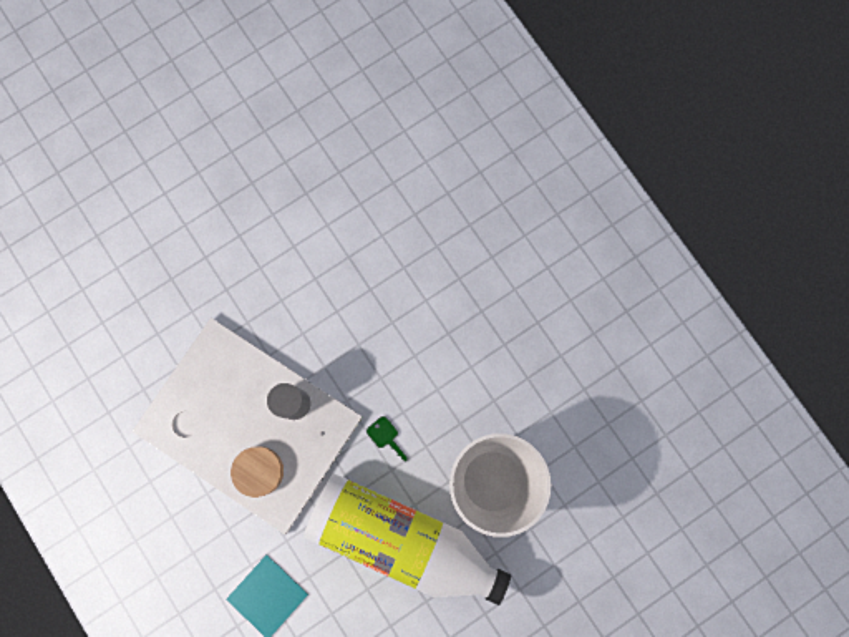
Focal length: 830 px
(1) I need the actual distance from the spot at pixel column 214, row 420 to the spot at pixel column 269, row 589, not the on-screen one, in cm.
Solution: 16.9
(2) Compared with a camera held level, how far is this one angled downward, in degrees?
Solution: 81
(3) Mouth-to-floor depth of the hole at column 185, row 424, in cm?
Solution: 0.7
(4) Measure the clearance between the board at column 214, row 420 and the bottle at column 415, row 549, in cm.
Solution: 0.9
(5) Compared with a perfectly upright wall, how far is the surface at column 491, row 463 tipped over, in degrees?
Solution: 90
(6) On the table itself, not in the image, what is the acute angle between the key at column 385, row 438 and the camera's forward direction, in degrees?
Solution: 39
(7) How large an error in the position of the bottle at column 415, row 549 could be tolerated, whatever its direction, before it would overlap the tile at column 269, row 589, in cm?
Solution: 4.7
